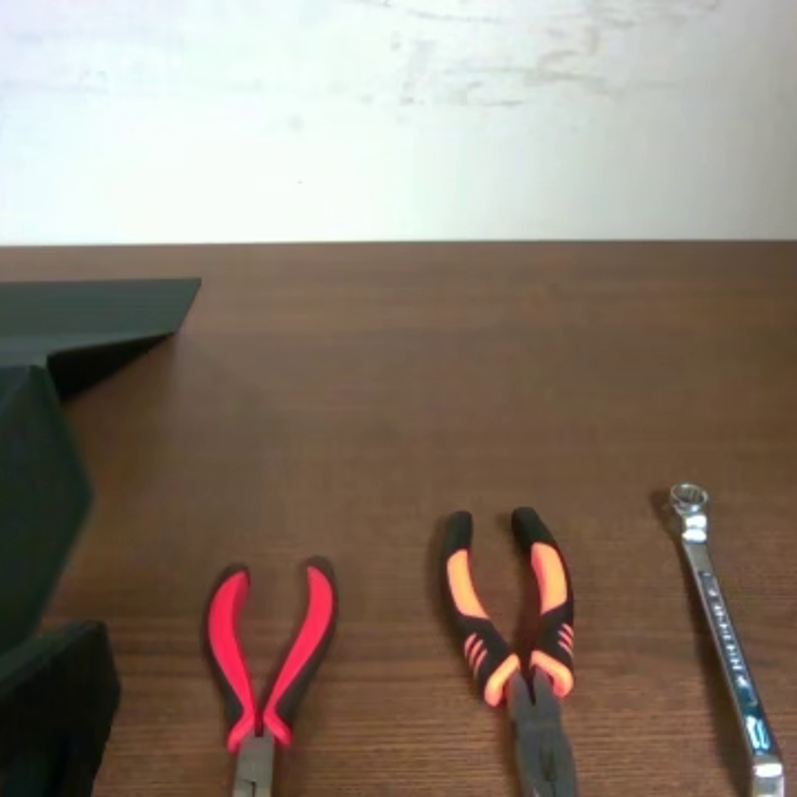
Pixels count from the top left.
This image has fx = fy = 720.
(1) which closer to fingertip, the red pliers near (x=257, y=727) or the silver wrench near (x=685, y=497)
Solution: The red pliers
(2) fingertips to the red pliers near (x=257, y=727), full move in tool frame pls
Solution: 7.2 cm left; 13.9 cm down; 10.8 cm forward
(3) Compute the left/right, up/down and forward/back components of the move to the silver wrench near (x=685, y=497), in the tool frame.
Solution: 10.7 cm right; 11.8 cm down; 22.6 cm forward
